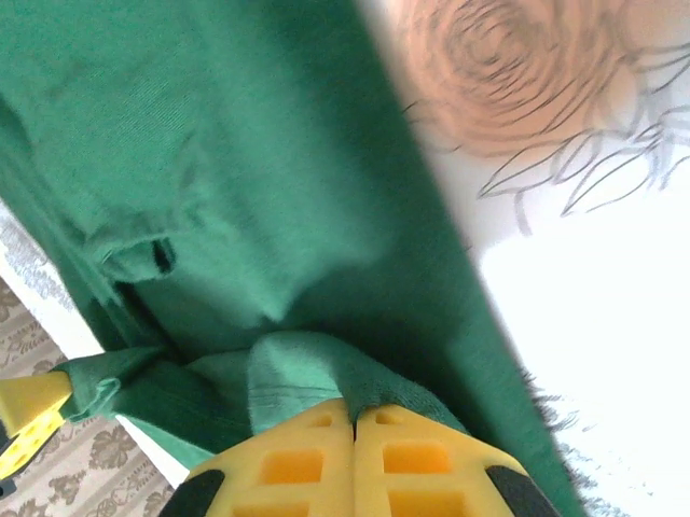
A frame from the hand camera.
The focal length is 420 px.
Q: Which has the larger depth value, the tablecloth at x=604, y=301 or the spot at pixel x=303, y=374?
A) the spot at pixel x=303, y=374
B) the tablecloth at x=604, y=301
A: A)
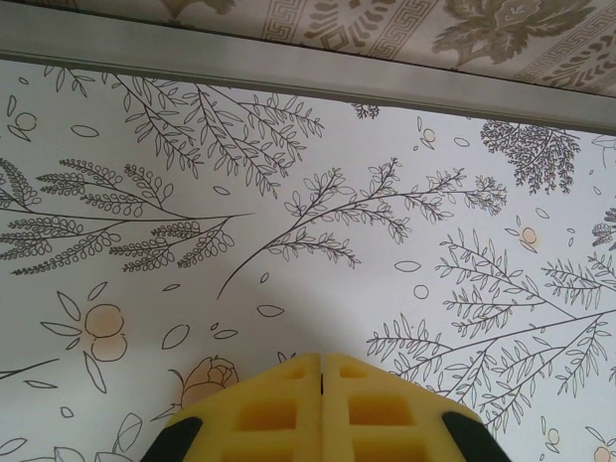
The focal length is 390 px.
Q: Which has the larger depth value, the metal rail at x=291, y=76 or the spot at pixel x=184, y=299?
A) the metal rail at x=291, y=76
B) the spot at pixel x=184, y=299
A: A)
